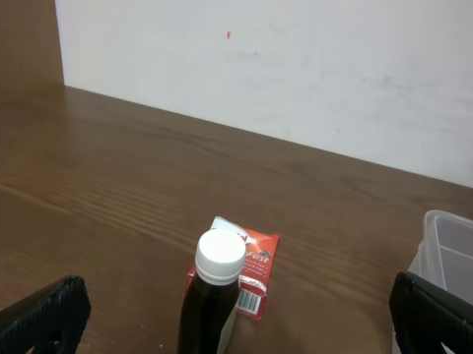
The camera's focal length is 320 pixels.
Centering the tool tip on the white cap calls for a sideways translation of 0.7 centimeters to the left.
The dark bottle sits 11.2 centimeters from the gripper's fingertips.
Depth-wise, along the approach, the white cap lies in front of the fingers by 7.5 centimeters.
